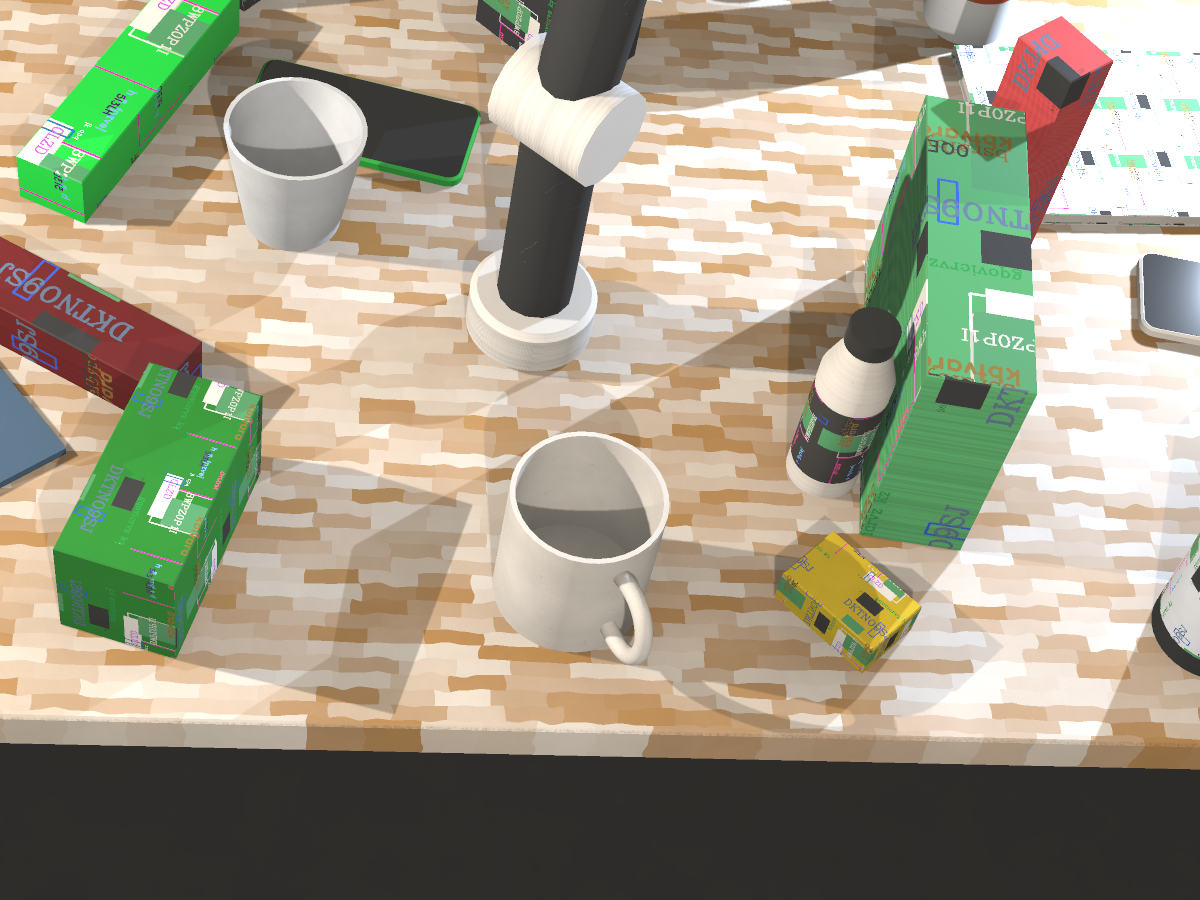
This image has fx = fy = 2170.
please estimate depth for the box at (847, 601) 1.23 meters
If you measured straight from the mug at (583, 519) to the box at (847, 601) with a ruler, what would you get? 0.16 meters
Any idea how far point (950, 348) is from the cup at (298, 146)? 0.45 meters
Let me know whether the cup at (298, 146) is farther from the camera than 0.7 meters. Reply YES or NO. YES
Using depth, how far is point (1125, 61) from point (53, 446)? 0.81 meters
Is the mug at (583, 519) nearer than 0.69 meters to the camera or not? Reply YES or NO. NO
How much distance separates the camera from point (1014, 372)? 1.18 meters
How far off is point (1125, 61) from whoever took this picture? 1.56 meters
